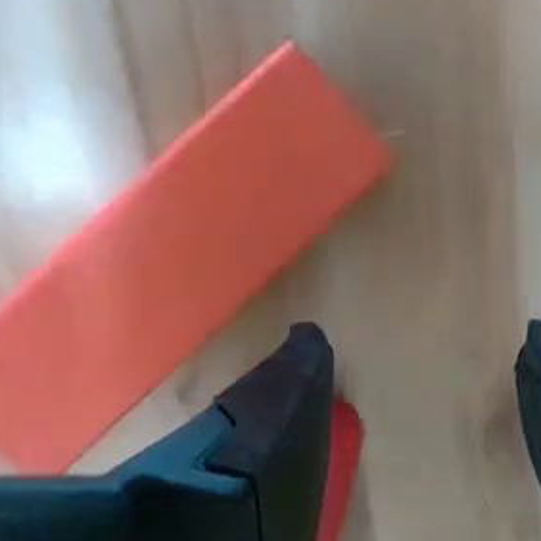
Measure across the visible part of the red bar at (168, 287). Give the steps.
Real size ≈ 2.9 cm
Edges: (99, 212), (212, 334)
Size in the image = √((212 − 99)² + (334 − 212)²) = 166 px
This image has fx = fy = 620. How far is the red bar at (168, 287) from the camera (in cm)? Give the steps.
Distance from the camera = focal length × real size ÷ size in the image = 620 × 2.9 ÷ 166 = 10.8 cm
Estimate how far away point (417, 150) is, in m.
0.133
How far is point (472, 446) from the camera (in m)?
0.151
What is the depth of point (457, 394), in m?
0.147
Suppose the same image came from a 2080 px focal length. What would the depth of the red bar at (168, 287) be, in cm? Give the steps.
Distance from the camera = focal length × real size ÷ size in the image = 2080 × 2.9 ÷ 166 = 36.3 cm
